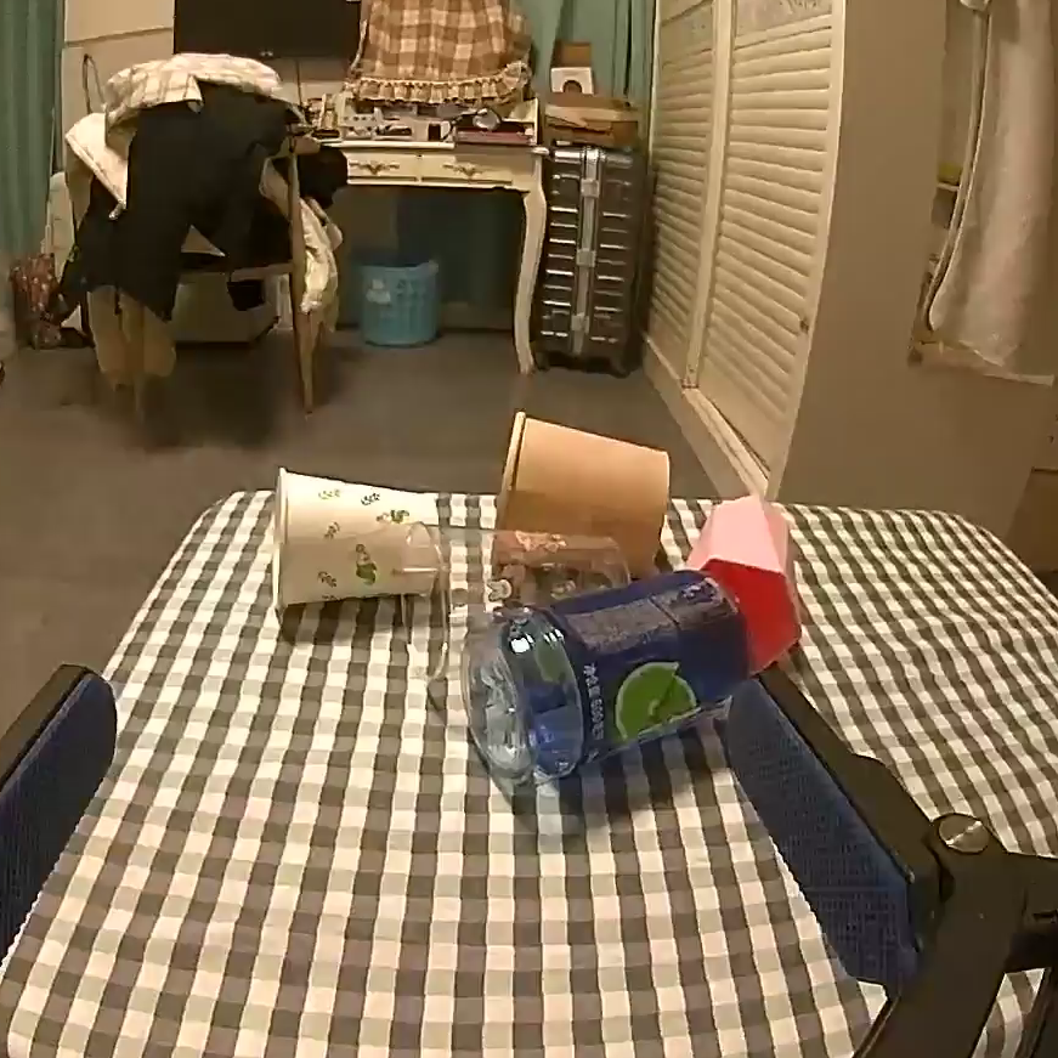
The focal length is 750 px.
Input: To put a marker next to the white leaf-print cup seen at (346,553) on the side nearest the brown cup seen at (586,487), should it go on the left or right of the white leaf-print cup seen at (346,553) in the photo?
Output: right
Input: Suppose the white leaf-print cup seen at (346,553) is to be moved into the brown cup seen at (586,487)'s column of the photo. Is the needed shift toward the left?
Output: no
